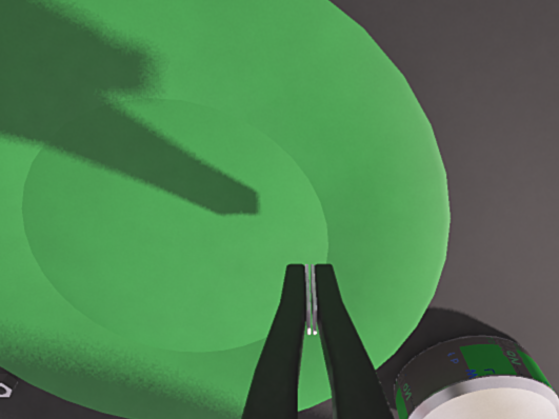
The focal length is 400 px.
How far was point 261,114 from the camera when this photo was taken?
6.14 inches

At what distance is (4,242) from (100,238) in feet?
0.139

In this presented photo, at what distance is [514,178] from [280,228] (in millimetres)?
106

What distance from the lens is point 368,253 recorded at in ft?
0.594

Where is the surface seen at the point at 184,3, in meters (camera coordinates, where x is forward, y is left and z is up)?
(0.133, 0.030, 0.066)

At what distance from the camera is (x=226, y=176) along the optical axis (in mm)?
171

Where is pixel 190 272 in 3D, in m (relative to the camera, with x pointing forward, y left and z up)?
(0.196, 0.044, -0.031)

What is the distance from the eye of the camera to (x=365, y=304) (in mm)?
194

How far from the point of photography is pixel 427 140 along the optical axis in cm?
14.9

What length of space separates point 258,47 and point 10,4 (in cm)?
7.9

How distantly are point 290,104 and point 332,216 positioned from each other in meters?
0.054

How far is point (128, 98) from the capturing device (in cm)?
15.7

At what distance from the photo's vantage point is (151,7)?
13.4 cm

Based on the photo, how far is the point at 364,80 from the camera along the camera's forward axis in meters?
0.141
